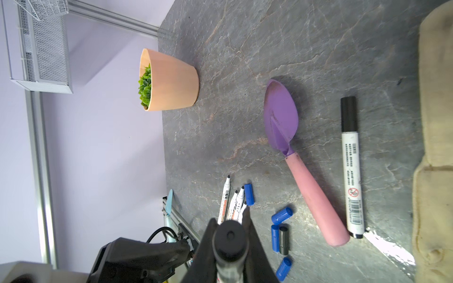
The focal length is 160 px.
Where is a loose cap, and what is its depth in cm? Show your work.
Position in the image: (282, 215)
Edges: (272, 222), (292, 209)
Apparent size = sqrt((292 - 272)^2 + (222 - 209)^2) = 24 px
True size ≈ 3.7 cm
Depth = focal length * true size / apparent size = 160 * 3.7 / 24 = 24.7 cm
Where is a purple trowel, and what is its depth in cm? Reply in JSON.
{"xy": [282, 117], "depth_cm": 20.2}
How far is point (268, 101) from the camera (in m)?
0.23
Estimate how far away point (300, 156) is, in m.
0.22
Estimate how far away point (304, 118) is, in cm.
20.8
